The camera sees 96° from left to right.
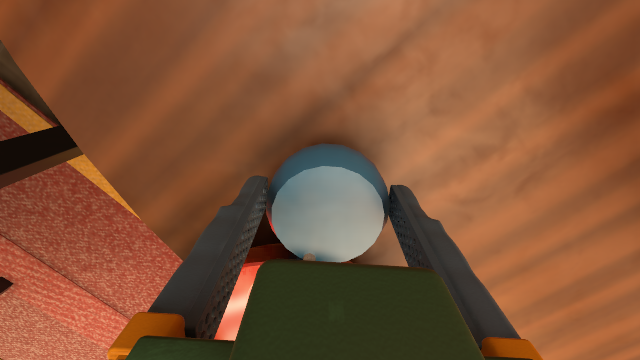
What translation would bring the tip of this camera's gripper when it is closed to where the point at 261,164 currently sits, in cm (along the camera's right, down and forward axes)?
(-4.5, -1.8, 3.0)

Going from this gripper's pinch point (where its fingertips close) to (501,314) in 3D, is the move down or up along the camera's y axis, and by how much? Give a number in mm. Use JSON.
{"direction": "down", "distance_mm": 30}

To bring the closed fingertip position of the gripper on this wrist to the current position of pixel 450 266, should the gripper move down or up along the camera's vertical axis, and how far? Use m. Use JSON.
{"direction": "down", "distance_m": 0.022}

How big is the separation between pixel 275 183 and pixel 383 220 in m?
0.060

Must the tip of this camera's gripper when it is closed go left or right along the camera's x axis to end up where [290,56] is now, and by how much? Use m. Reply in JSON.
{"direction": "left", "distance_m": 0.022}

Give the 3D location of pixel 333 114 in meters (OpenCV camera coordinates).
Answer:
(0.009, -0.041, 0.185)

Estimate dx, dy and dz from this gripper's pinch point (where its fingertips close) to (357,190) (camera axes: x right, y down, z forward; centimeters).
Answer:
(1.4, -0.3, -2.0)

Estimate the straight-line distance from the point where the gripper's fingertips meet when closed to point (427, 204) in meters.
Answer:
0.083

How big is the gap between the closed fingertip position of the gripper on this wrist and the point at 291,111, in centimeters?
5.8

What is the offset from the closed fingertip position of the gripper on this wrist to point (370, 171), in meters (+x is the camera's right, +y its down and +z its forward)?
(0.021, -0.012, -0.017)

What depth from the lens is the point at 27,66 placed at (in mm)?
177

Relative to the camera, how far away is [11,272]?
1.225 meters

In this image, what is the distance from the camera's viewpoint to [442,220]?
0.700 feet

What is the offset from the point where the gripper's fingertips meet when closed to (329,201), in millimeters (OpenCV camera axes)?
(0, 3, -18)

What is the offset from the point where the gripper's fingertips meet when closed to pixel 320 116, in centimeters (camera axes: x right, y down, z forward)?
(-0.4, -4.8, 1.7)

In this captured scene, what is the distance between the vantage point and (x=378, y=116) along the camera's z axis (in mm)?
184

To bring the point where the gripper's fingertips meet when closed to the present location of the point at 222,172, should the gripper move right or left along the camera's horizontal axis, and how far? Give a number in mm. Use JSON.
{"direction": "left", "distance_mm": 72}

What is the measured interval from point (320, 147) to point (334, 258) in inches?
2.48

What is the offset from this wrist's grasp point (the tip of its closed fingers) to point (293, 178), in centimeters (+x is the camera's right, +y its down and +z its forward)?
(-1.8, -0.9, -2.2)

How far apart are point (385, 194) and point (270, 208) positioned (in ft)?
0.203
